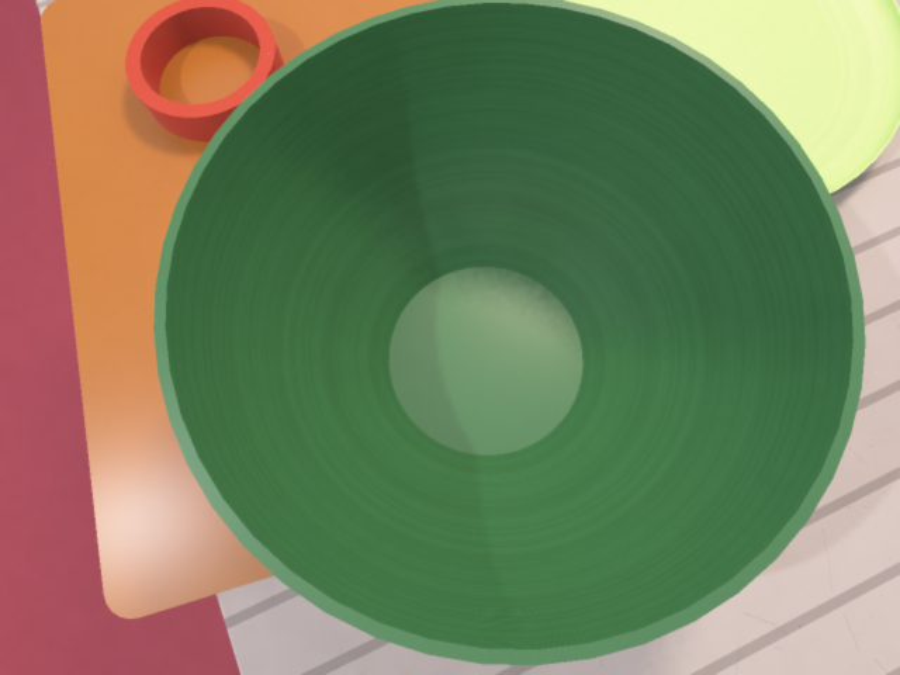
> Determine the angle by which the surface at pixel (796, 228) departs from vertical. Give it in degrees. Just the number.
4
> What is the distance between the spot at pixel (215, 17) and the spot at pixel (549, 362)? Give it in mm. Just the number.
317
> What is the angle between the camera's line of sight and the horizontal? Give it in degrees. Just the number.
74
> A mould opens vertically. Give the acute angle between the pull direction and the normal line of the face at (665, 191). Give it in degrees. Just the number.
64
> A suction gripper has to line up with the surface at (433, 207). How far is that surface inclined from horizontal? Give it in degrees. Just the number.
50
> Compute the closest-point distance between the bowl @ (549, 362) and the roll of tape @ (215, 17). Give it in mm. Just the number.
119
